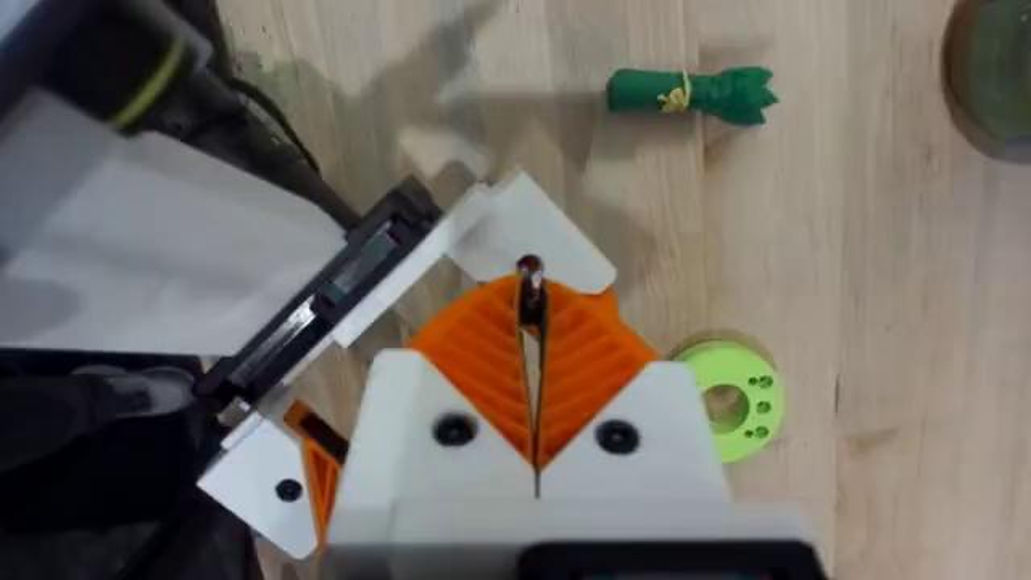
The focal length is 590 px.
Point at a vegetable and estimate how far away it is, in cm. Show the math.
Pixel: (693, 92)
Endpoints: (606, 98), (777, 96)
Span in the image = sqrt((777 - 606)^2 + (98 - 96)^2) = 171 px
Real span: about 9.8 cm
Depth = focal length * real span / span in the image = 590 * 9.8 / 171 = 33.8 cm
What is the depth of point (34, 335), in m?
0.129
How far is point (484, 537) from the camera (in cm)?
9.8
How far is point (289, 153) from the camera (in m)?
0.209
